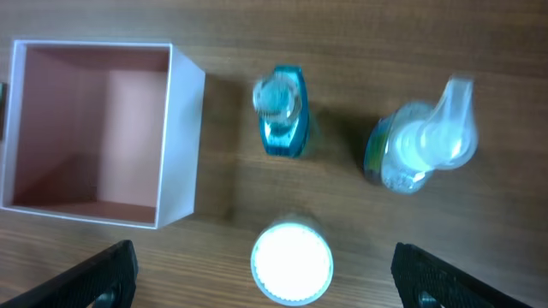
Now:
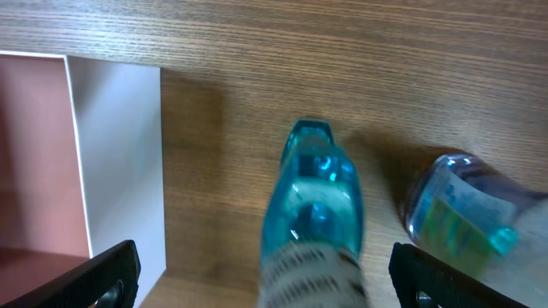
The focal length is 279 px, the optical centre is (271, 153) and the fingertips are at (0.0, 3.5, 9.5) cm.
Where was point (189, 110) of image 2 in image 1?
[219, 99]
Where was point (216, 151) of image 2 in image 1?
[235, 124]
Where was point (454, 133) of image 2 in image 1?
[383, 106]
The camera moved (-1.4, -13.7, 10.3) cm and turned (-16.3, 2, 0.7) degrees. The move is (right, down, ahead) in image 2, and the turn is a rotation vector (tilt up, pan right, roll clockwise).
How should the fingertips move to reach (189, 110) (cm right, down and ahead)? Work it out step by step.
Same point in image 1: (219, 99)
Lens distortion: small
With the camera's turn undone = (219, 99) rotated by (16.3, -2, -0.7) degrees = (202, 9)
Disparity in y = 9 - 110 = -101 px
Pixels from centre = 9 - 153 = -144 px
Depth = (focal length × move down - pixels from centre × move ahead) / disparity = (279 × (-13.7) - (-144) × 10.3) / (-101) = (-3822.3 - (-1483.2)) / (-101) = -2339.1 / (-101) = 23.2 cm
Right of the camera = (x - centre x) × depth / focal length = (189 - 271) × 23.2 / 279 = -6.8 cm
Down from the camera = (y - centre y) × depth / focal length = (110 - 153) × 23.2 / 279 = -3.6 cm
From the fingertips = (right, down, depth) - fingertips = (-6.8, -3.6, 23.2) - (0.0, 3.5, 9.5) = (-6.8, -7.1, 13.7) cm
Would closing now pinch that exact spot? no
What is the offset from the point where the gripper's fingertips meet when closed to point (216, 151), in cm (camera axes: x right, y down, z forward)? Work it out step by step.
Same point in image 1: (235, 124)
Lens distortion: small
With the camera's turn undone = (235, 124) rotated by (16.3, -2, -0.7) degrees = (221, 39)
Disparity in y = 39 - 151 = -112 px
Pixels from centre = 39 - 153 = -114 px
Depth = (focal length × move down - pixels from centre × move ahead) / disparity = (279 × (-13.7) - (-114) × 10.3) / (-112) = (-3822.3 - (-1174.2)) / (-112) = -2648.1 / (-112) = 23.6 cm
Right of the camera = (x - centre x) × depth / focal length = (216 - 271) × 23.6 / 279 = -4.7 cm
Down from the camera = (y - centre y) × depth / focal length = (151 - 153) × 23.6 / 279 = -0.2 cm
From the fingertips = (right, down, depth) - fingertips = (-4.7, -0.2, 23.6) - (0.0, 3.5, 9.5) = (-4.7, -3.7, 14.1) cm
Would closing now pinch that exact spot? no
